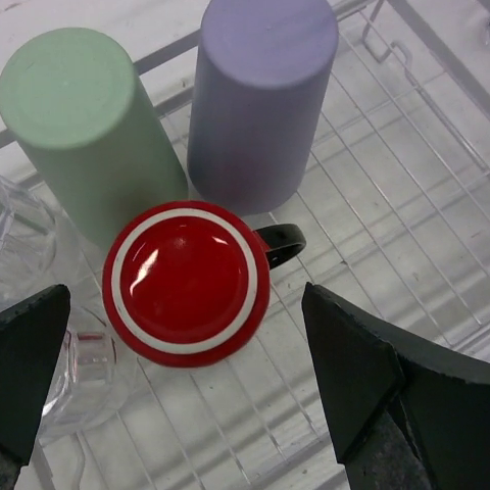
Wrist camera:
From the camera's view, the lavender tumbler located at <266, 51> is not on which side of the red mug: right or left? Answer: left
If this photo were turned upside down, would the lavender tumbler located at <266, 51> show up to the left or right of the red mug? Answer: left
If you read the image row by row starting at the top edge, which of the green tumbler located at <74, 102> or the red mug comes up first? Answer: the green tumbler
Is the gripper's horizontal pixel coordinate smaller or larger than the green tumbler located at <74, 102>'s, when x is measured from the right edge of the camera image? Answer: smaller
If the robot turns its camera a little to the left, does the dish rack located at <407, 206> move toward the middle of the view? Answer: no
